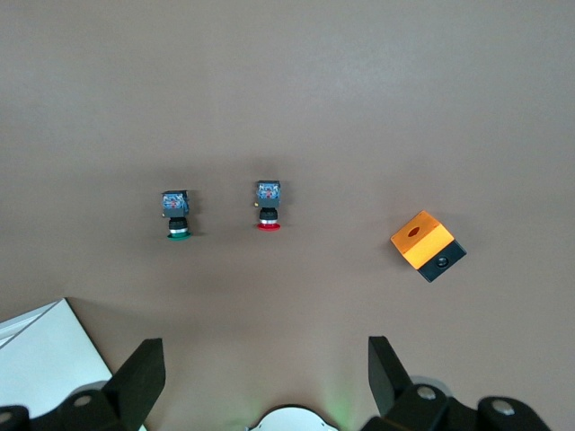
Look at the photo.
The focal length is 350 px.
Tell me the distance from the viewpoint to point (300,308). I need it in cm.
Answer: 62.3 centimetres
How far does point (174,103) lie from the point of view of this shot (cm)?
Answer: 52.7 centimetres
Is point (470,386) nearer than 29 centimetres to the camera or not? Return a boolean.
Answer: False
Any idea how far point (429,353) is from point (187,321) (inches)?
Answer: 17.8 inches
